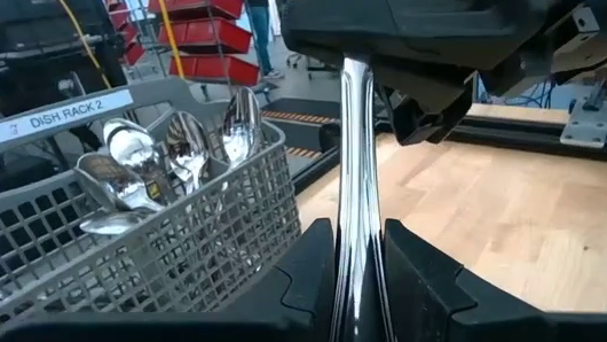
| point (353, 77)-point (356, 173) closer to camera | point (356, 173) |
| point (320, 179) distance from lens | 54.6 cm |
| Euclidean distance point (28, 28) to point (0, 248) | 253.2 cm |
